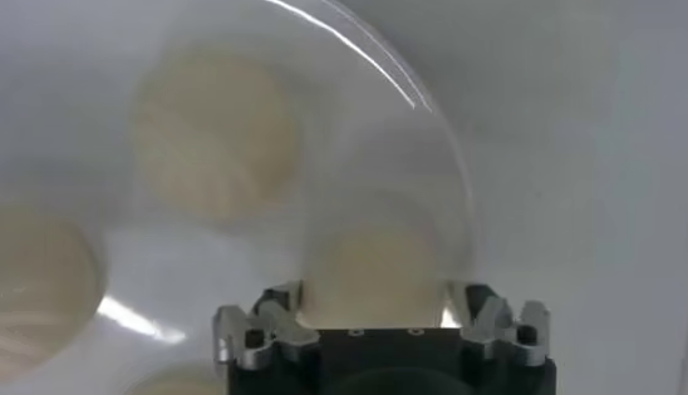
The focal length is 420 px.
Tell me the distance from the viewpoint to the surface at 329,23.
243 millimeters
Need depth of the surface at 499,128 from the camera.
251 millimeters
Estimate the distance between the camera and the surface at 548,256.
265 millimeters
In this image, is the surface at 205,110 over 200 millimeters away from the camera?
Yes
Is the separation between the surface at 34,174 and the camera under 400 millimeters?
Yes
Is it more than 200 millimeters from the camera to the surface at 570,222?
Yes
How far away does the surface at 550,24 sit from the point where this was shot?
253 millimeters
